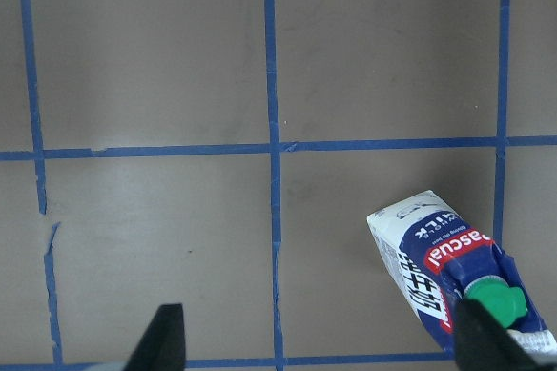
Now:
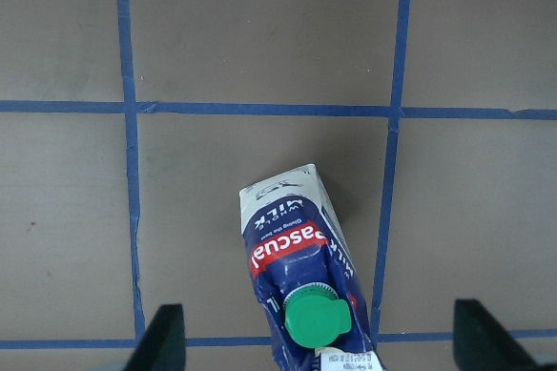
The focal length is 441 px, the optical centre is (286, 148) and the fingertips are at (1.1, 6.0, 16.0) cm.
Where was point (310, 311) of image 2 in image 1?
[491, 298]
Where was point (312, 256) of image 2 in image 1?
[483, 254]
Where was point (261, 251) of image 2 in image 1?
[438, 252]
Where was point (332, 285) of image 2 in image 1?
[504, 277]
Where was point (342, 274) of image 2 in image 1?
[513, 266]
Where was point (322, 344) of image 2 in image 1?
[504, 326]
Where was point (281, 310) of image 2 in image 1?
[464, 299]
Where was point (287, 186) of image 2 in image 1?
[427, 205]
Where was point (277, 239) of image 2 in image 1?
[449, 243]
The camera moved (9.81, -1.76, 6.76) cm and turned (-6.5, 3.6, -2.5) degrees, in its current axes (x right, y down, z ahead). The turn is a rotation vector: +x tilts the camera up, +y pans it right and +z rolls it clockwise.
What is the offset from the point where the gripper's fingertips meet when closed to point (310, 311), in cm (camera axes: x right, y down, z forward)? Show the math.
In image 1: (491, 298)
Lens distortion: small
With the camera's turn undone = (491, 298) rotated by (6.5, -3.6, 2.5) degrees = (447, 249)
Shift in x = 447 - 310 = 137 px
Pixels from centre = 447 - 286 = 161 px
Depth = (focal length × move right - pixels from centre × move ahead) / shift = (441 × 9.81 - 161 × 6.76) / 137 = (4326.21 - 1088.36) / 137 = 3237.85 / 137 = 23.6 cm
Right of the camera = (x - centre x) × depth / focal length = (310 - 286) × 23.6 / 441 = 1.3 cm
Down from the camera = (y - centre y) × depth / focal length = (311 - 148) × 23.6 / 441 = 8.7 cm
Offset = (right, down, depth) - fingertips = (1.3, 8.7, 23.6) - (1.1, 6.0, 16.0) = (0.2, 2.7, 7.6) cm
Is that point where the fingertips would close? no
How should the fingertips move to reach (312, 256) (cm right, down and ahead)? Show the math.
In image 1: (483, 254)
Lens distortion: small
With the camera's turn undone = (483, 254) rotated by (6.5, -3.6, 2.5) degrees = (443, 208)
Shift in x = 443 - 312 = 131 px
Pixels from centre = 443 - 286 = 157 px
Depth = (focal length × move right - pixels from centre × move ahead) / shift = (441 × 9.81 - 157 × 6.76) / 131 = (4326.21 - 1061.32) / 131 = 3264.89 / 131 = 24.9 cm
Right of the camera = (x - centre x) × depth / focal length = (312 - 286) × 24.9 / 441 = 1.5 cm
Down from the camera = (y - centre y) × depth / focal length = (256 - 148) × 24.9 / 441 = 6.1 cm
Offset = (right, down, depth) - fingertips = (1.5, 6.1, 24.9) - (1.1, 6.0, 16.0) = (0.4, 0.1, 8.9) cm
Is that point where the fingertips would close? no
